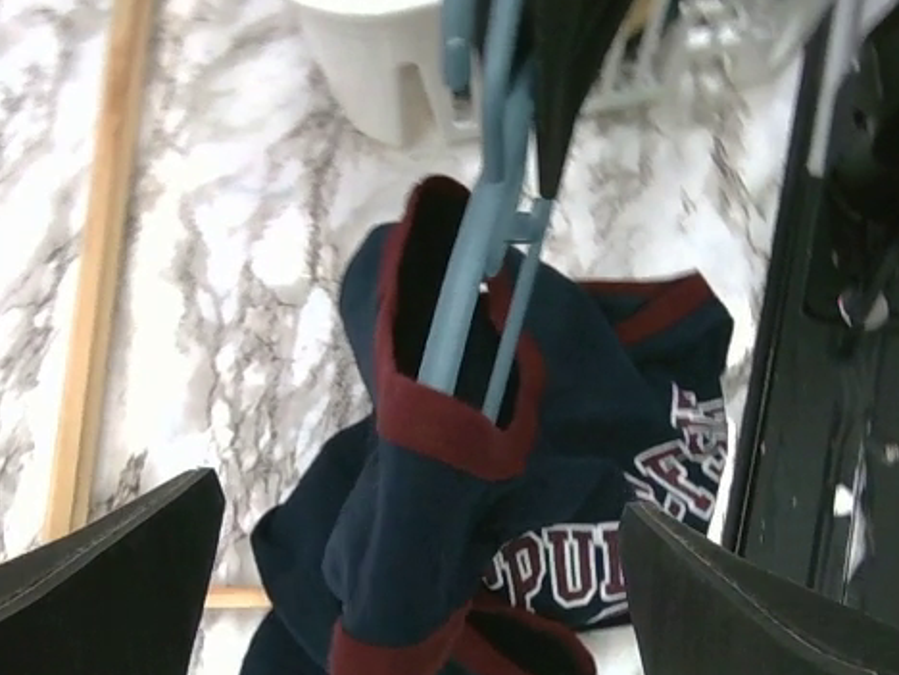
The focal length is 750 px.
How far to the side of the end effector does the jersey at pixel [437, 560] lie?
6 mm to the right

